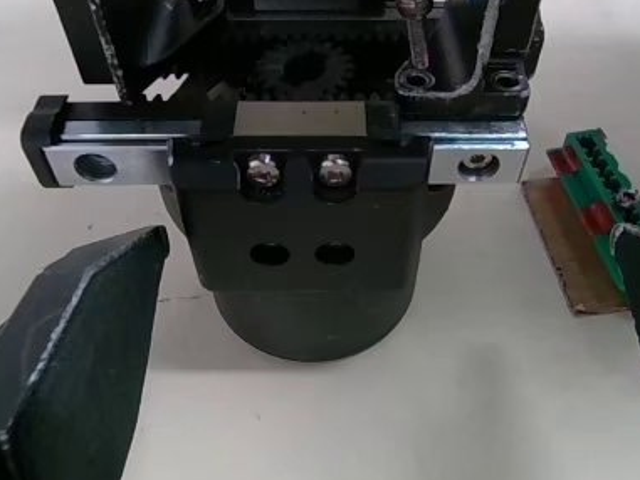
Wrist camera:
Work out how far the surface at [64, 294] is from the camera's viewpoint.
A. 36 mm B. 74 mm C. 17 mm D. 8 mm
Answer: B. 74 mm
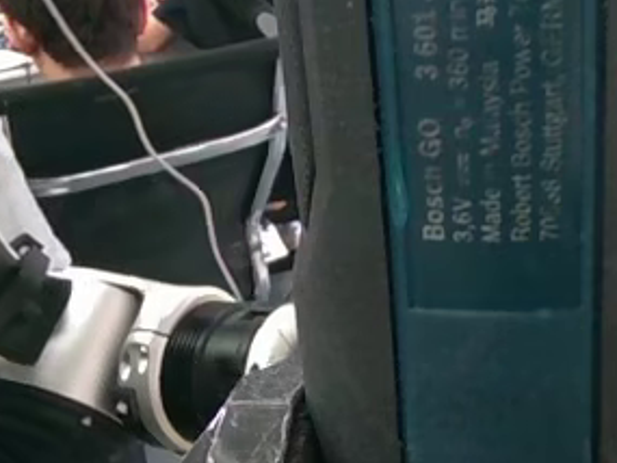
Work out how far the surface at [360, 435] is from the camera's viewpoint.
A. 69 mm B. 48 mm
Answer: A. 69 mm
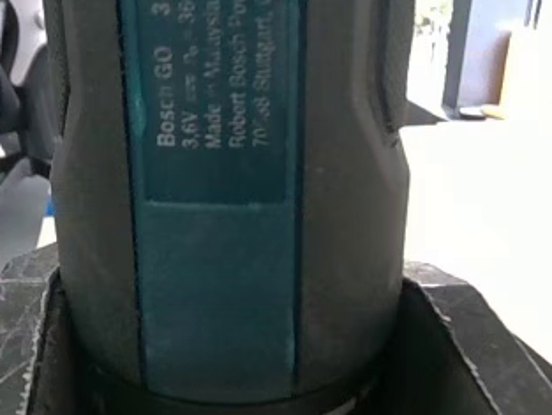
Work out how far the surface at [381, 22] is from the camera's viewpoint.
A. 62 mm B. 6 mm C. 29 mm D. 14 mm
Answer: A. 62 mm
